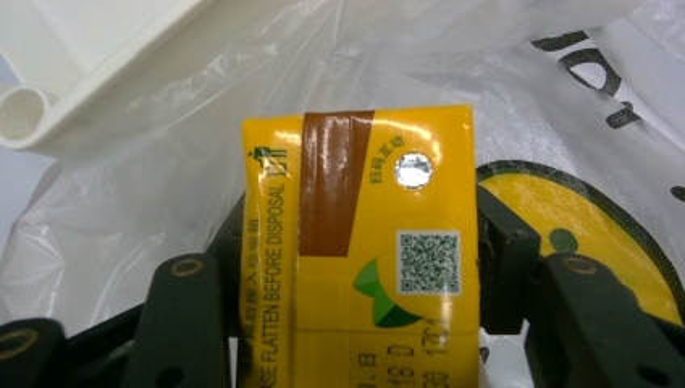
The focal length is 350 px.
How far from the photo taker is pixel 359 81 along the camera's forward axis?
16.2cm

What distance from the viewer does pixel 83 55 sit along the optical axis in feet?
0.63

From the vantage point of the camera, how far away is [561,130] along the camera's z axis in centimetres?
15.7

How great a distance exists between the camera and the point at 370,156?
0.06m

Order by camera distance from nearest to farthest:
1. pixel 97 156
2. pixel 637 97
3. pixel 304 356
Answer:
pixel 304 356 → pixel 97 156 → pixel 637 97

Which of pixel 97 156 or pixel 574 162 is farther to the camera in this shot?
pixel 574 162

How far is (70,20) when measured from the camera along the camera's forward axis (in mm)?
196

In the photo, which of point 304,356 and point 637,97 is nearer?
point 304,356

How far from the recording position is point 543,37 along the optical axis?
15.8 cm

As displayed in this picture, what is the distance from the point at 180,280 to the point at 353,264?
33 millimetres

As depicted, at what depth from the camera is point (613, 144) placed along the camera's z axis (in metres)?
0.15

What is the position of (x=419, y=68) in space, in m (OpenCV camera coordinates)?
(0.036, -0.059, 0.165)

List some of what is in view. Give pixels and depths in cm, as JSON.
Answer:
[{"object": "bag", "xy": [202, 162], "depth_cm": 12.0}, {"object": "carton", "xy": [372, 201], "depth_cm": 6.2}]

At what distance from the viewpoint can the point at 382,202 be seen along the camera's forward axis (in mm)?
62

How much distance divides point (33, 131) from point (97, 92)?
0.02 meters

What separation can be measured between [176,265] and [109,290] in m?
0.06

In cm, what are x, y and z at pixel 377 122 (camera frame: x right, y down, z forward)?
(0.6, -1.3, 6.3)

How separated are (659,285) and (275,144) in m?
0.17
